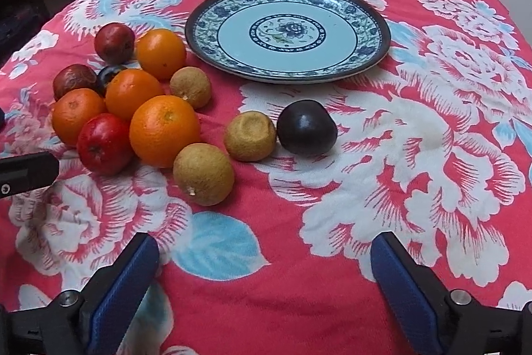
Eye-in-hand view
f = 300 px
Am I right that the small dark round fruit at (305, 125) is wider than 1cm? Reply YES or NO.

YES

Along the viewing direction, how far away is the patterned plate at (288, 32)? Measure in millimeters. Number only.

210

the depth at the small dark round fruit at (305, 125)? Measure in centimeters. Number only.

13.3

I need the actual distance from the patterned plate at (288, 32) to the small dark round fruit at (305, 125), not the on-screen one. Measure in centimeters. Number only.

10.9

